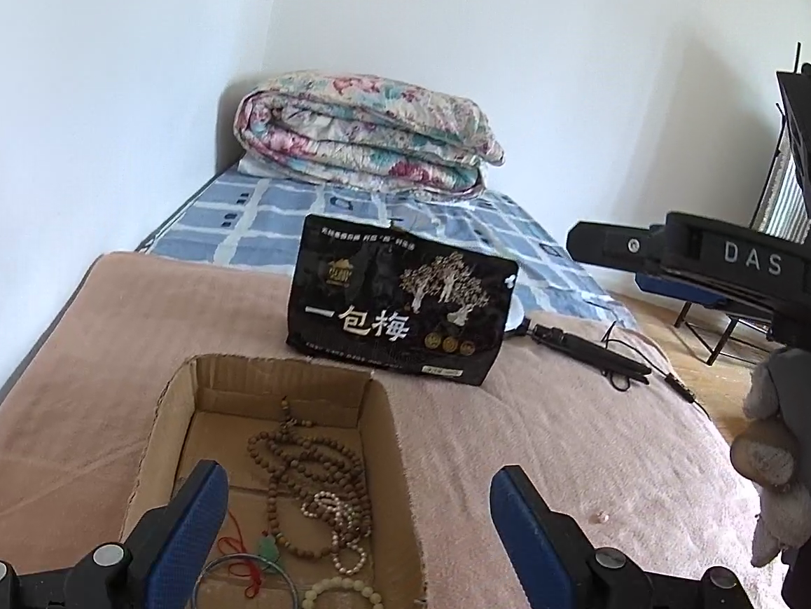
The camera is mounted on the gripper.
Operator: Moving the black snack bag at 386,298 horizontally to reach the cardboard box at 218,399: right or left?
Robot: left
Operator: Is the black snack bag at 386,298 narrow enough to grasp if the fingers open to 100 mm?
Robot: No
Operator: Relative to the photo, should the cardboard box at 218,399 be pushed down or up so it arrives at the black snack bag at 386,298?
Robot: up
